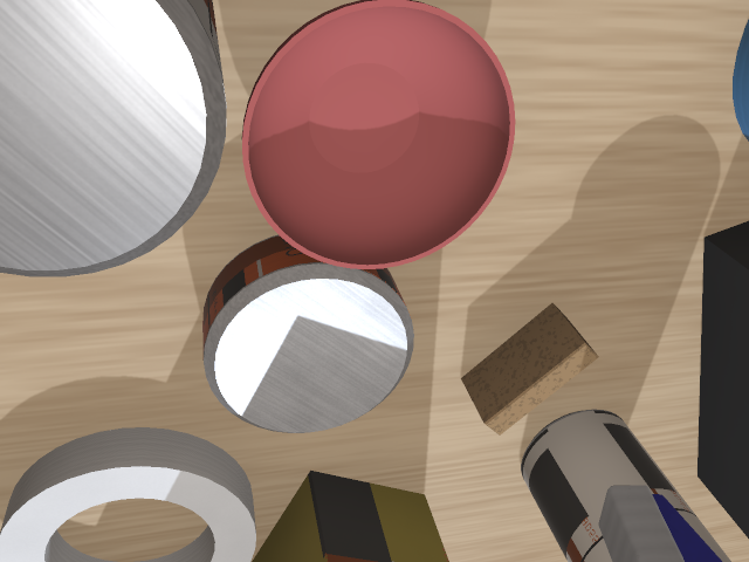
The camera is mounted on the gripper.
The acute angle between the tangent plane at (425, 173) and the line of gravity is 55°.
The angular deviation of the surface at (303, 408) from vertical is 90°.
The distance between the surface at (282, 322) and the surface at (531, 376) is 5 inches.
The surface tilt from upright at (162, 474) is 90°.
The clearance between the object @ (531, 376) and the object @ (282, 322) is 2 inches.
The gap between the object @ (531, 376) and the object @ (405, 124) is 3 inches.
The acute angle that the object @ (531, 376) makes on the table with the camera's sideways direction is 42°.
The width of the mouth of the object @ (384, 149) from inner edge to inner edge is 4 inches.
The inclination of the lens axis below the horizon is 55°.
